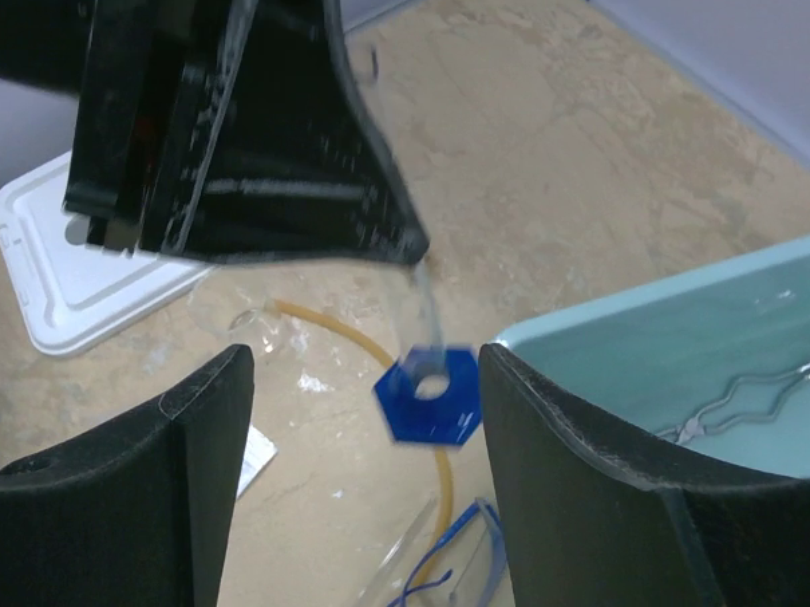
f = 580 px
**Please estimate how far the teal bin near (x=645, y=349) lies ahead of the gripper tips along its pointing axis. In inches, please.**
4.3 inches

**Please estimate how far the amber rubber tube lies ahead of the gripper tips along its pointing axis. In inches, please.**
8.6 inches

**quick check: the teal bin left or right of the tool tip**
Right

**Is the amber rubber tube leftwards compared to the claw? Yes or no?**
Yes

